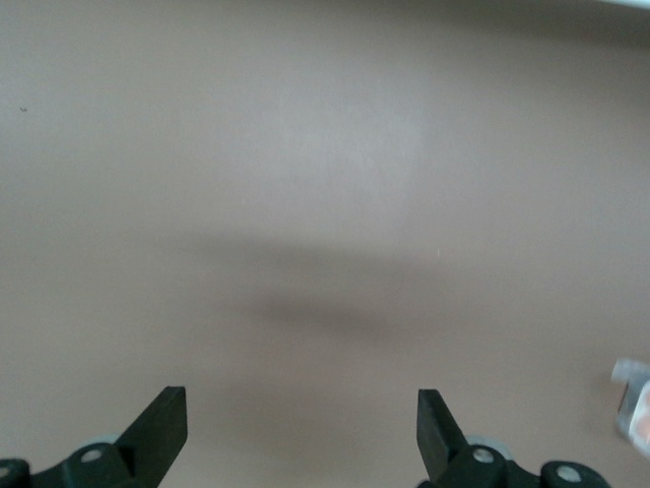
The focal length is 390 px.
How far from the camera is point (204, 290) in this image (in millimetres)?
556

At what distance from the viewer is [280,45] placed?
1.656 feet

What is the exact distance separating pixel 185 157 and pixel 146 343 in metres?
0.273

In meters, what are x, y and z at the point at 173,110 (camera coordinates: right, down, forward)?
(-0.206, -0.183, 0.519)

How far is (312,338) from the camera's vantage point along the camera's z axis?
565 mm

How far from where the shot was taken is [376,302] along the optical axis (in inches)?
21.90

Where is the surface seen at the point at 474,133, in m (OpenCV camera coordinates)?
(0.194, -0.152, 0.519)

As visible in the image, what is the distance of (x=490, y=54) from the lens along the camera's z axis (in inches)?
19.80

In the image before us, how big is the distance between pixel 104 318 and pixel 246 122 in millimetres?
347

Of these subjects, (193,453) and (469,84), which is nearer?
(469,84)

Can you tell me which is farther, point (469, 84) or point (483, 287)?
point (483, 287)

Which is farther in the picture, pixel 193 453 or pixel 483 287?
pixel 193 453

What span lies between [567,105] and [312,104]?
0.334m

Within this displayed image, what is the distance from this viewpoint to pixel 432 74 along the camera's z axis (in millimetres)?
508

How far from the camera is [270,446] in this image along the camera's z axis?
0.593m

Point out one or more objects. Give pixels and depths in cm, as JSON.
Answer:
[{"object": "box", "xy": [633, 400], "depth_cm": 55.6}]

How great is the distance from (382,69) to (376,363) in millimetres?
403

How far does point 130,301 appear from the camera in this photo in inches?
22.07
